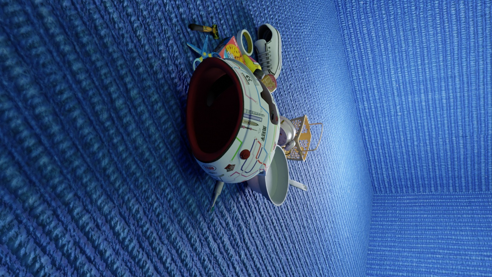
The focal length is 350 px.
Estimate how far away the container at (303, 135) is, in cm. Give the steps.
Edges: (304, 115), (304, 161)
Actual span parallel to the image plane ≈ 19.7 cm
Span in pixels = 161 - 115 = 46 px
Depth = focal length × actual span / span in pixels = 350 × 19.7 / 46 = 149.9 cm
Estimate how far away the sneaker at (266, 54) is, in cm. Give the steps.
Edges: (266, 23), (267, 74)
Actual span parallel to the image plane ≈ 19.5 cm
Span in pixels = √((267 - 266)² + (74 - 23)²) = 51 px
Depth = focal length × actual span / span in pixels = 350 × 19.5 / 51 = 133.8 cm
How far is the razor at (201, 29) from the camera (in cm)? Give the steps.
Edges: (189, 28), (217, 29)
Actual span parallel to the image plane ≈ 8.4 cm
Span in pixels = √((217 - 189)² + (29 - 28)²) = 28 px
Depth = focal length × actual span / span in pixels = 350 × 8.4 / 28 = 105.0 cm
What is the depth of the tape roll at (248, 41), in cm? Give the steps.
Edges: (241, 30), (250, 55)
Actual span parallel to the image plane ≈ 9.7 cm
Span in pixels = √((250 - 241)² + (55 - 30)²) = 27 px
Depth = focal length × actual span / span in pixels = 350 × 9.7 / 27 = 125.7 cm
